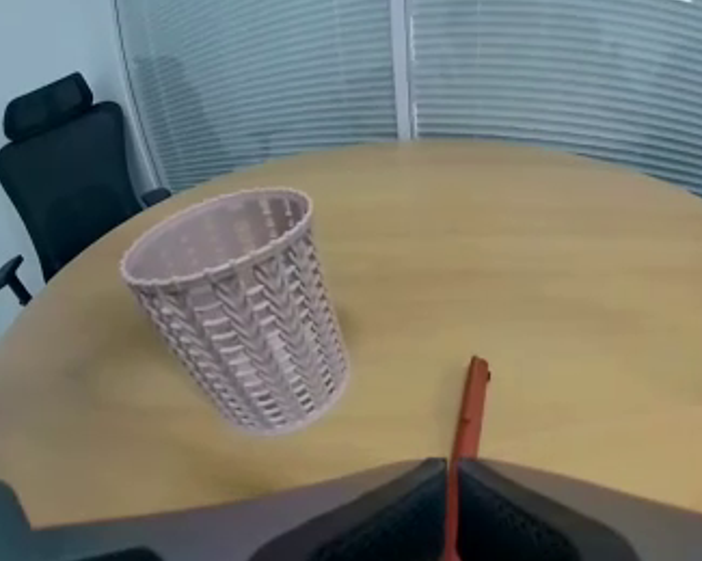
(1) Give the depth of the red pencil @ [459, 441] relative to the camera. [cm] A rough figure will do.
Solution: 13 cm.
(2) Camera distance of the point at [312, 268], in cm? A rough figure will do.
Solution: 14 cm.
(3) From where the camera sits, does the point at [357, 221] lie nearer than the point at [508, 93]?
Solution: Yes.
(4) Can you tell how far the point at [253, 471] is from the camera, in cm? A rough figure will do.
Solution: 15 cm.
(5) From where this photo was taken, how far away is the point at [614, 408], in cm? A rough figure will do.
Solution: 12 cm.
(6) i need the depth for the point at [266, 285]
[cm] A rough figure will do.
Solution: 12 cm.
